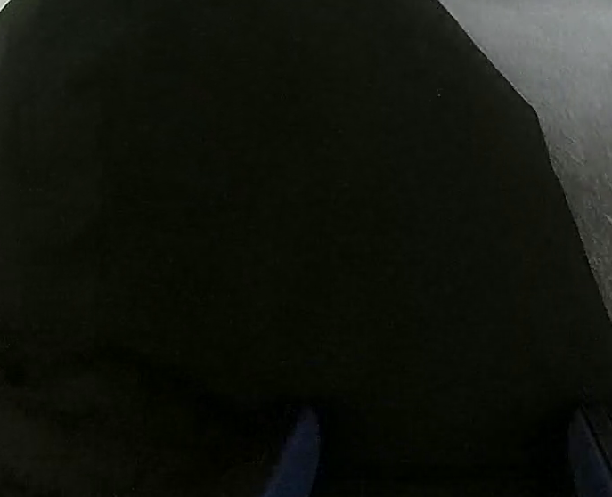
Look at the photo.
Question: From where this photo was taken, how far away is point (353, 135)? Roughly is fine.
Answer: About 11 centimeters

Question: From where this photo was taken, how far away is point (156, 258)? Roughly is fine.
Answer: About 11 centimeters

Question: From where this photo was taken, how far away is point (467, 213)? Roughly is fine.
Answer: About 11 centimeters

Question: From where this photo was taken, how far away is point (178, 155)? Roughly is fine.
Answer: About 11 centimeters

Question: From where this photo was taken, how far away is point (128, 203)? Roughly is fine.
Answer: About 12 centimeters

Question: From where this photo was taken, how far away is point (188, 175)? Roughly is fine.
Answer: About 11 centimeters

